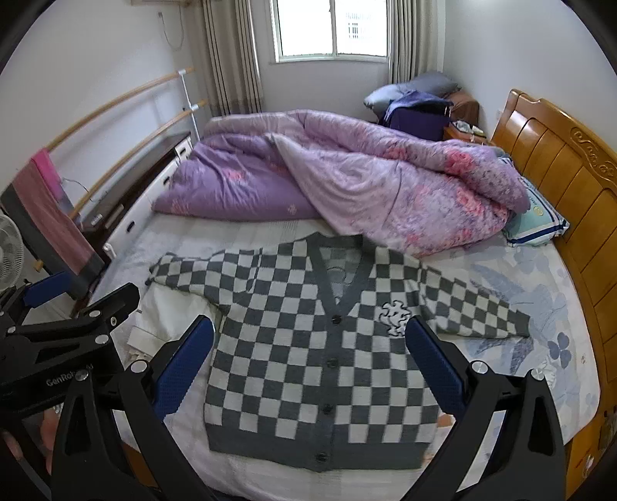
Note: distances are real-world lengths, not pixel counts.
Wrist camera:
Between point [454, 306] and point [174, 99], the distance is 3.176 m.
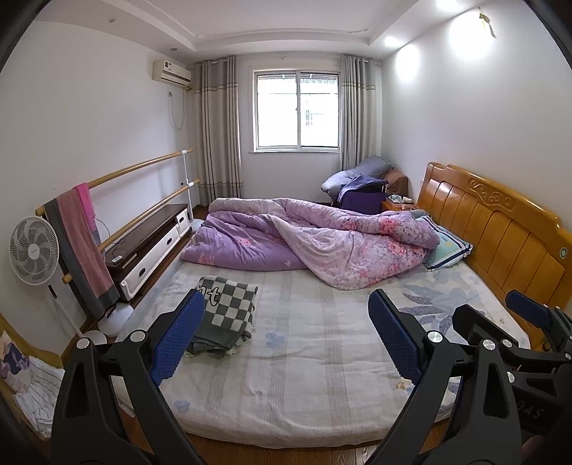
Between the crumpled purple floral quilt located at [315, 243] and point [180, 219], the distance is 1.927 m.
